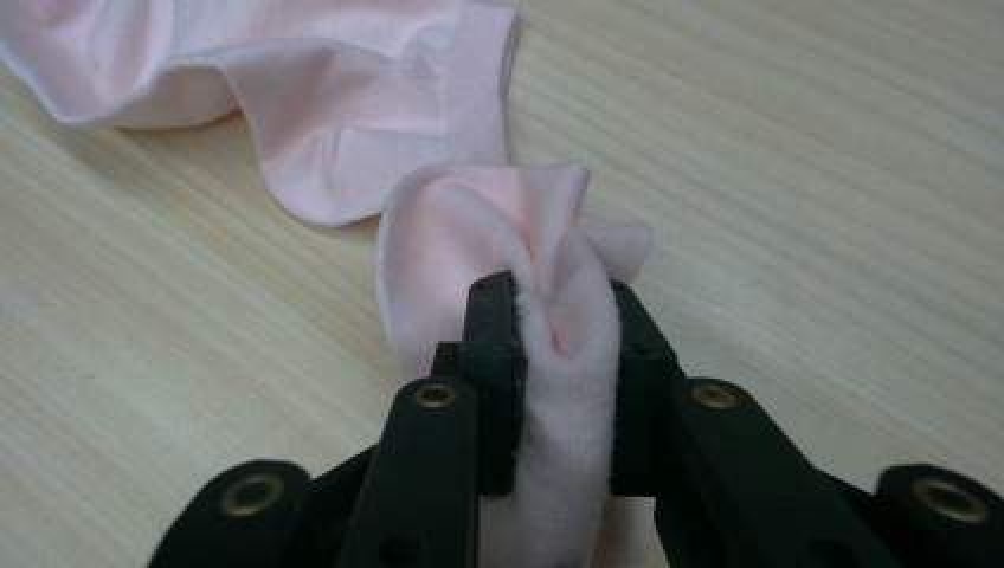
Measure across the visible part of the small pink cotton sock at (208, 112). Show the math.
Real span ~ 12.8 cm
Edge pixels: (50, 112), (500, 112)
Span in the image = 500 - 50 = 450 px
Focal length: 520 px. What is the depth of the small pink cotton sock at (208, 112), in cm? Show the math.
Distance = focal length * real span / span in the image = 520 * 12.8 / 450 = 14.8 cm
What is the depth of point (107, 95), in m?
0.163
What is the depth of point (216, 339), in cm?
14.6
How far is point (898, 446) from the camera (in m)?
0.131
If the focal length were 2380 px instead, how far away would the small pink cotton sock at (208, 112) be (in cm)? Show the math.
Distance = focal length * real span / span in the image = 2380 * 12.8 / 450 = 67.7 cm
